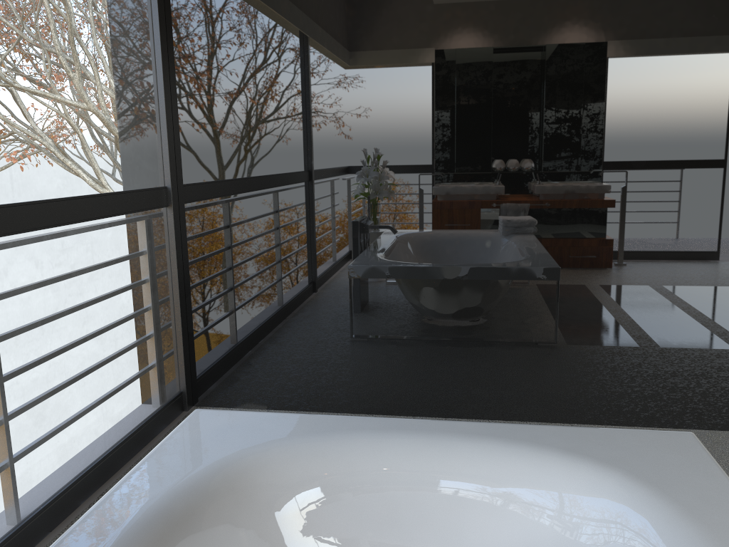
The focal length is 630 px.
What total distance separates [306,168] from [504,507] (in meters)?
1.78

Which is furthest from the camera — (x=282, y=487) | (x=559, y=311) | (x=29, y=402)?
(x=29, y=402)

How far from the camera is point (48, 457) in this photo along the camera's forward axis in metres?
3.29

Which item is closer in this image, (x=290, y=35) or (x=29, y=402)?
(x=290, y=35)

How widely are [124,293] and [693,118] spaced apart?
3402 mm

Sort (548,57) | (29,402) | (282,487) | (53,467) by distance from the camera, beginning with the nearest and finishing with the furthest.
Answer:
(282,487) < (548,57) < (53,467) < (29,402)

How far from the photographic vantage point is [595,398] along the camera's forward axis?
9.16ft

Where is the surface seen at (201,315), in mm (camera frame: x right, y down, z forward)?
(-783, 233, 3025)

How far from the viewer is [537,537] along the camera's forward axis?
4.66 ft

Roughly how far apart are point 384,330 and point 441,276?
14.3 inches

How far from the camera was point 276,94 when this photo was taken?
109 inches

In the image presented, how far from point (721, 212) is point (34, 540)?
9.15ft

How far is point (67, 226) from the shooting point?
362 cm

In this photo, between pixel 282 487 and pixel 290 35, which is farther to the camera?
pixel 290 35

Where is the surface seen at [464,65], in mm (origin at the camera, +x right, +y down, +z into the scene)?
(417, -842, 2632)

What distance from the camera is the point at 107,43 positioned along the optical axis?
45.1ft

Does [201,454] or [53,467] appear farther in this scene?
[53,467]

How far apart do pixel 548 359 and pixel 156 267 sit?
182 inches

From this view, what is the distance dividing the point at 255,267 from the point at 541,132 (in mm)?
1398

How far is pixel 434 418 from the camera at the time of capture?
2.92 m

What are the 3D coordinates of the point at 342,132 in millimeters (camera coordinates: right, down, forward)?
(-95, -591, 2762)

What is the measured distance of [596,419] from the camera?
2806 millimetres

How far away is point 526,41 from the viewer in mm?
2578
